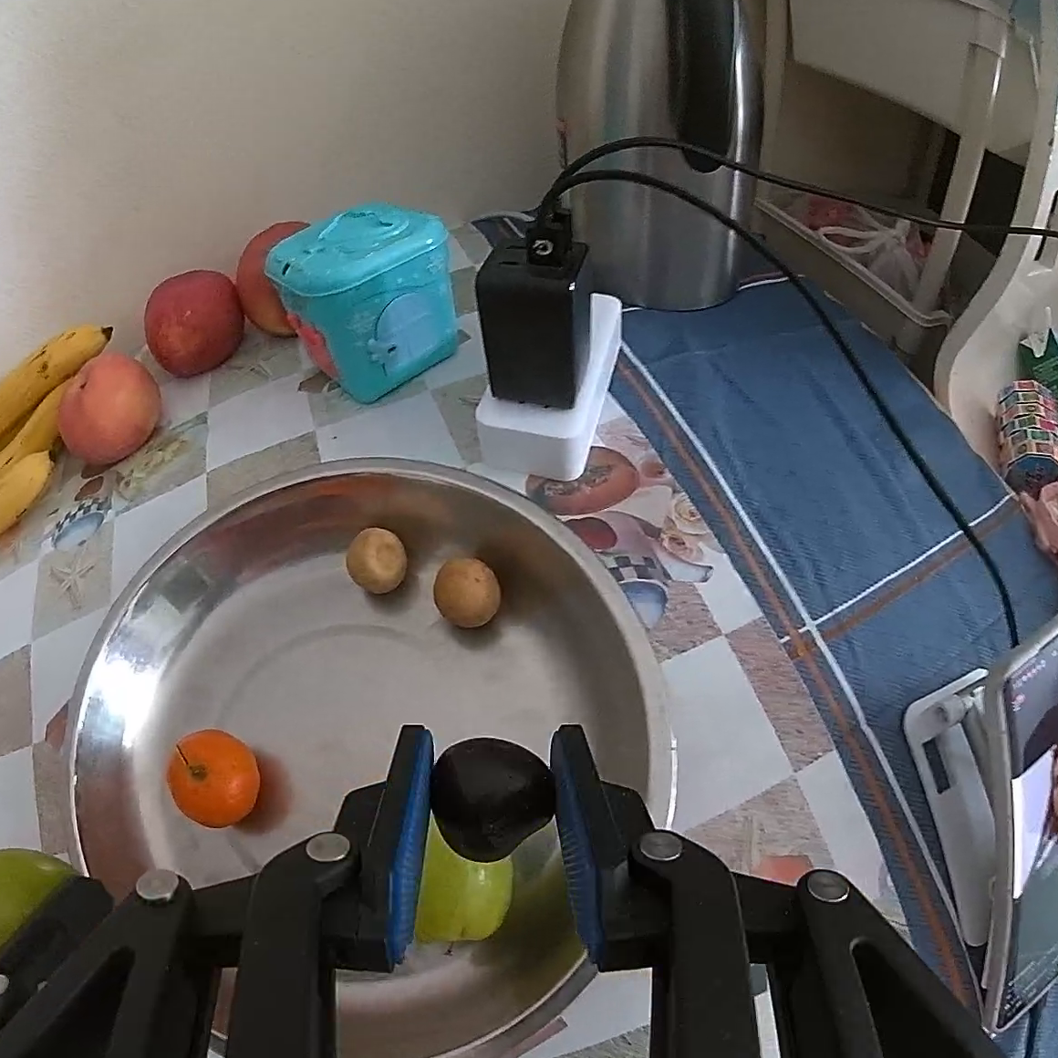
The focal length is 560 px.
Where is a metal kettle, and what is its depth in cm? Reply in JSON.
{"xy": [648, 254], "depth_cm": 28.2}
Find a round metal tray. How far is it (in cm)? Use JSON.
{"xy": [247, 627], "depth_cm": 23.2}
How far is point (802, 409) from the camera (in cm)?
25.8
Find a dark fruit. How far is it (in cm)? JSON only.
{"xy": [490, 784], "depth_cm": 11.2}
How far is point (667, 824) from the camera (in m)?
0.149
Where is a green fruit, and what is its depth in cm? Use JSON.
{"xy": [465, 896], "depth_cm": 14.5}
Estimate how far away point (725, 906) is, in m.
0.064
